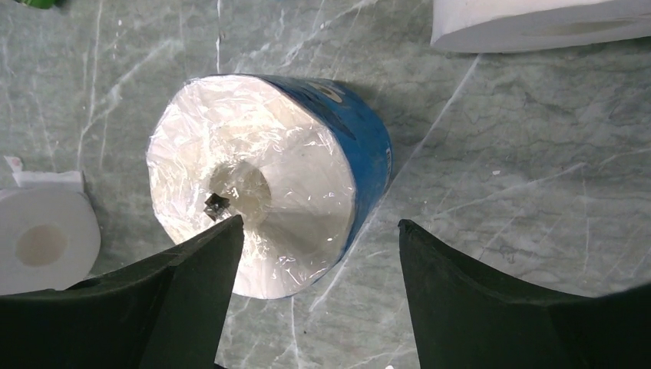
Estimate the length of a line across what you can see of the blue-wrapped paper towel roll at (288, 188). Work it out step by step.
Physical span ≈ 10.6 cm
Endpoints: (165, 110), (356, 232)
Span in the image = √((356 − 165)² + (232 − 110)²) = 227 px
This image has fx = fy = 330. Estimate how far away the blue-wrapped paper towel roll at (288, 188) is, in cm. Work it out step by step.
Distance from the camera = focal length × physical span ÷ span in the image = 330 × 10.6 ÷ 227 = 15.4 cm
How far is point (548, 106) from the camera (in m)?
0.191
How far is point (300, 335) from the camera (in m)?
0.298
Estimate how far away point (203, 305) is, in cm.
10.6
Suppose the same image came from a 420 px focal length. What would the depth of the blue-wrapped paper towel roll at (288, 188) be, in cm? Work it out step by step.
Distance from the camera = focal length × physical span ÷ span in the image = 420 × 10.6 ÷ 227 = 19.6 cm
